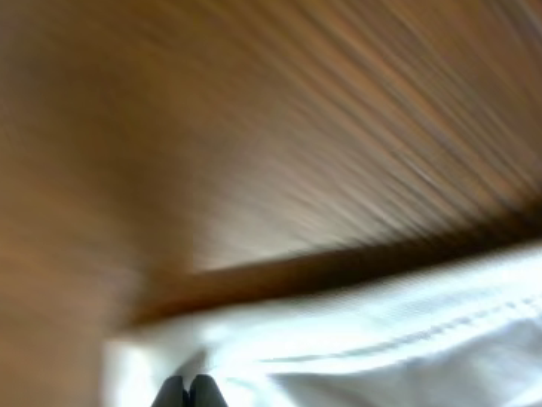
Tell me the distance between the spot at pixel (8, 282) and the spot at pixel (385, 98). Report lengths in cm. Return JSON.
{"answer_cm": 7.3}
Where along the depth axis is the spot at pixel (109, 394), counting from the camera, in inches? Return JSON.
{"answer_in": 4.2}
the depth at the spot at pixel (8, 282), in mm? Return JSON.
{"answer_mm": 83}
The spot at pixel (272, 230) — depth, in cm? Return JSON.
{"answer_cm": 8.6}
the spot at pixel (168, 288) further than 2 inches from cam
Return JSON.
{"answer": true}
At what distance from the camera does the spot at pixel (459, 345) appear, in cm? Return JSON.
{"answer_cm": 10.8}
